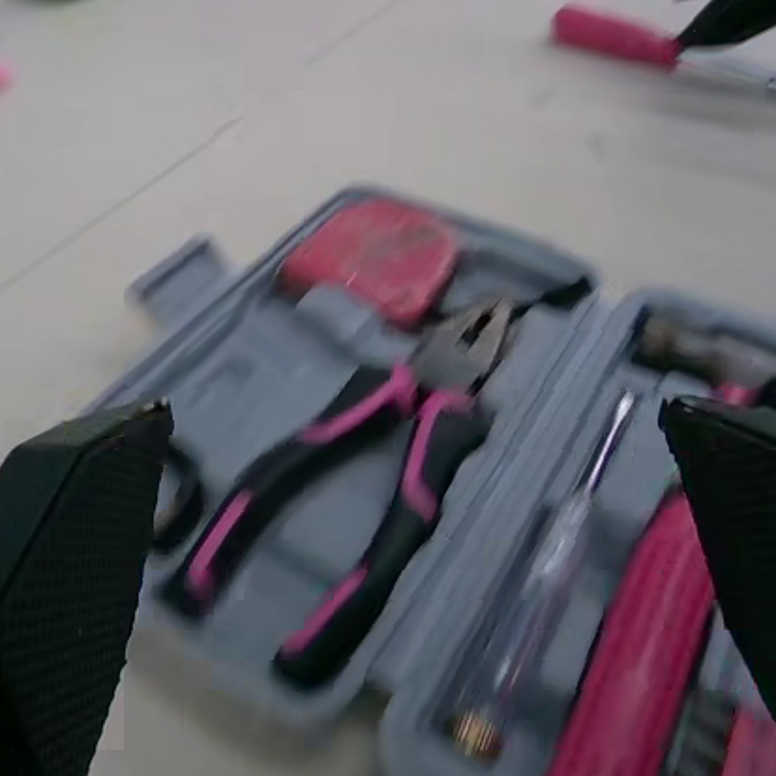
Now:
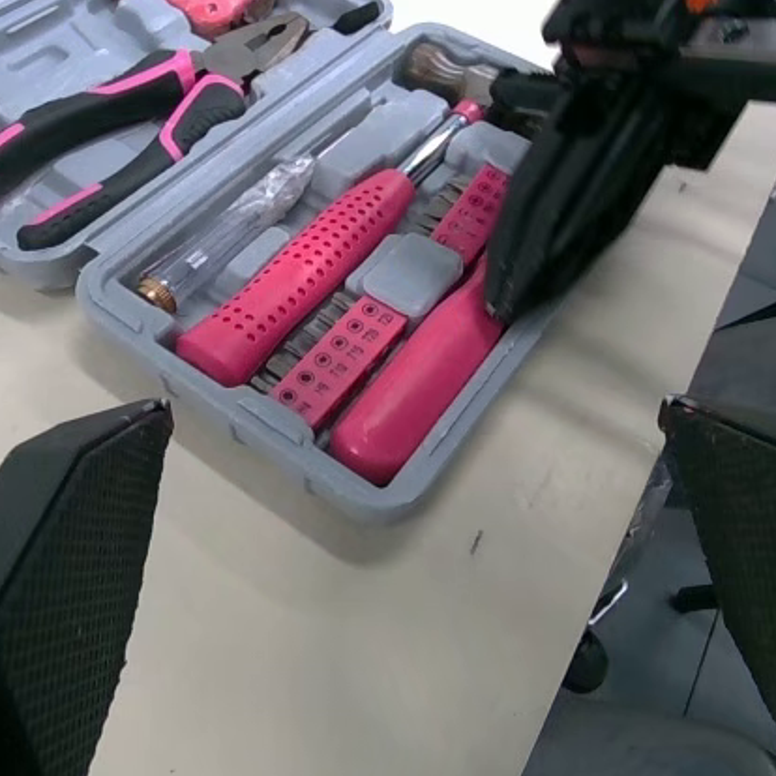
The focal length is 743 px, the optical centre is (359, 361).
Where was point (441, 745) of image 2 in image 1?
out of view
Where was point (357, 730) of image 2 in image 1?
out of view
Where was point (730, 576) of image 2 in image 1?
on the gripper
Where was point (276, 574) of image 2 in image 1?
out of view
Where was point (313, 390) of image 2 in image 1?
out of view
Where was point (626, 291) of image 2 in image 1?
out of view
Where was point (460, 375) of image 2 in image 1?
out of view
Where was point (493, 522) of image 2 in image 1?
out of view
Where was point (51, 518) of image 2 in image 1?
on the gripper
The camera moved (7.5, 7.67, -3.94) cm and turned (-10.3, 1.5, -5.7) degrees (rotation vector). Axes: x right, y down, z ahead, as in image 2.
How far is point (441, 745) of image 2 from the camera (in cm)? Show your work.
Match in image 1: out of view, so can't triangulate
Depth ≈ 16.7 cm
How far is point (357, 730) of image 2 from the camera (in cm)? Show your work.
Match in image 1: out of view, so can't triangulate
Depth ≈ 16.8 cm
